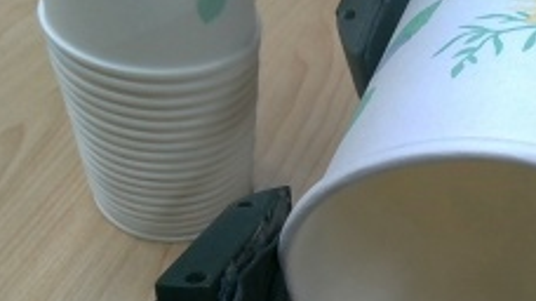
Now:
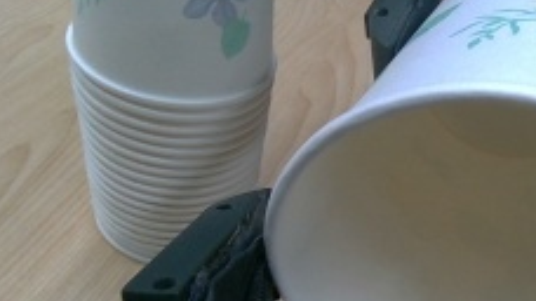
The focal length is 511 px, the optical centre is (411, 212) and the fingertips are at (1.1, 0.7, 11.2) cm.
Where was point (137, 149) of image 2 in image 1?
[125, 125]
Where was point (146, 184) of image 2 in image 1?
[140, 160]
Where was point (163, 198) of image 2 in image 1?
[158, 174]
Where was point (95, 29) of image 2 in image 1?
[64, 0]
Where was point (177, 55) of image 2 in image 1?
[153, 23]
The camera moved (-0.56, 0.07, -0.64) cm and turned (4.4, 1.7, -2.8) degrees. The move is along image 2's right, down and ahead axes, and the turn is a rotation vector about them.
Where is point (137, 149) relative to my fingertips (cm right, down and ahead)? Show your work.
Match in image 1: (125, 125)
Lens distortion: small
Without the rotation = (125, 125) rotated by (-4.4, -1.7, 2.8) degrees = (112, 150)
Shift in x = 112 − 137 = -25 px
Pixels from centre = 112 − 411 = -299 px
Depth = (focal length × move right − pixels from centre × move ahead) / shift = (511 × (-0.56) − (-299) × (-0.64)) / (-25) = (-286.16 − 191.36) / (-25) = -477.52 / (-25) = 19.1 cm
Right of the camera = (x − centre x) × depth / focal length = (137 − 411) × 19.1 / 511 = -10.2 cm
Down from the camera = (y − centre y) × depth / focal length = (149 − 212) × 19.1 / 511 = -2.4 cm
Offset = (right, down, depth) − fingertips = (-10.2, -2.4, 19.1) − (1.1, 0.7, 11.2) = (-11.3, -3.1, 7.9) cm
Would the fingertips close on that exact spot? no
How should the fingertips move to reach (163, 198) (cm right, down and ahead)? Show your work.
Match in image 1: (158, 174)
Lens distortion: small
Without the rotation = (158, 174) rotated by (-4.4, -1.7, 2.8) degrees = (141, 200)
Shift in x = 141 − 163 = -22 px
Pixels from centre = 141 − 411 = -270 px
Depth = (focal length × move right − pixels from centre × move ahead) / shift = (511 × (-0.56) − (-270) × (-0.64)) / (-22) = (-286.16 − 172.8) / (-22) = -458.96 / (-22) = 20.9 cm
Right of the camera = (x − centre x) × depth / focal length = (163 − 411) × 20.9 / 511 = -10.1 cm
Down from the camera = (y − centre y) × depth / focal length = (198 − 212) × 20.9 / 511 = -0.6 cm
Offset = (right, down, depth) − fingertips = (-10.1, -0.6, 20.9) − (1.1, 0.7, 11.2) = (-11.2, -1.3, 9.7) cm
Would the fingertips close on that exact spot? no
